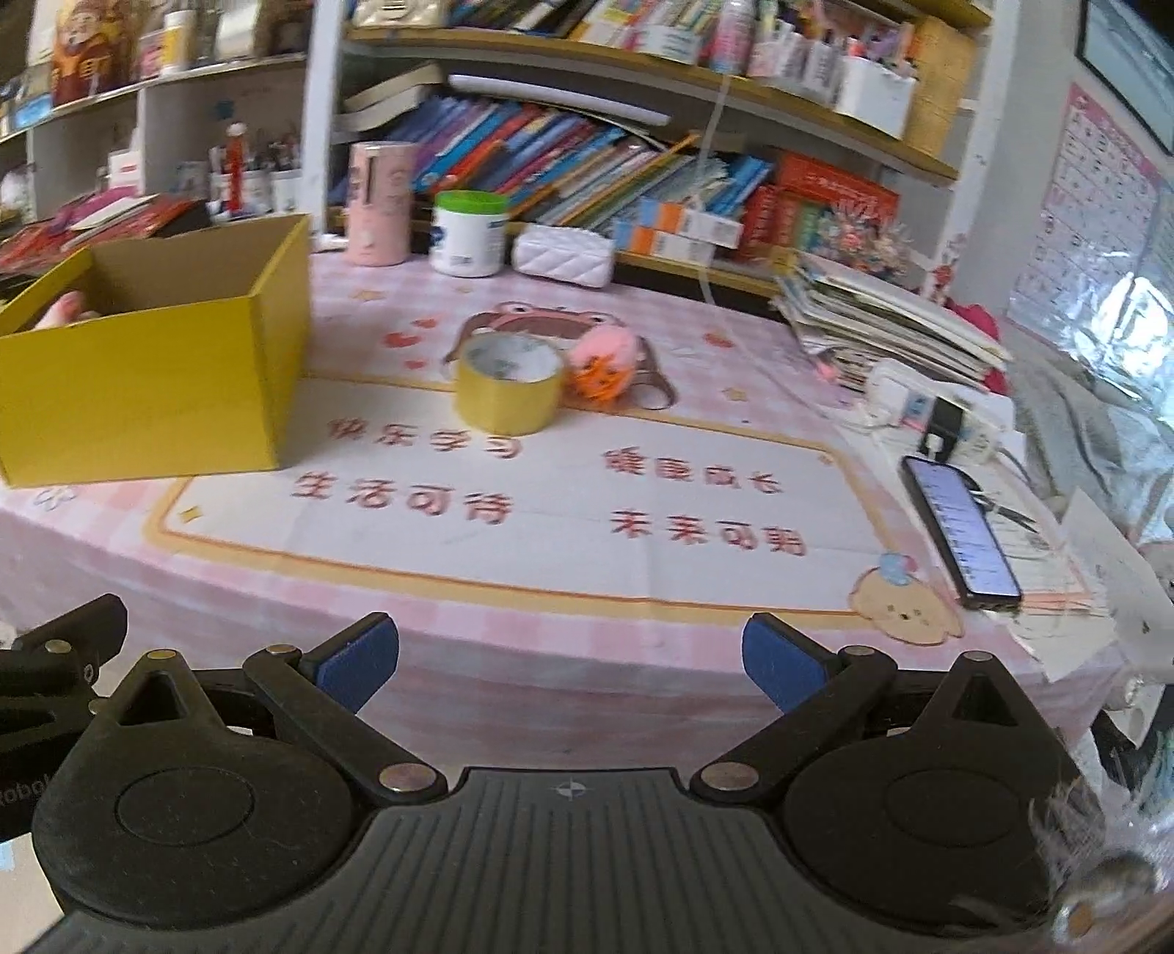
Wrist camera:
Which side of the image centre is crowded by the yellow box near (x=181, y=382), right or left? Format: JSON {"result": "left"}
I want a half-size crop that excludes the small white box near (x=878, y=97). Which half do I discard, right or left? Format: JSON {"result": "right"}
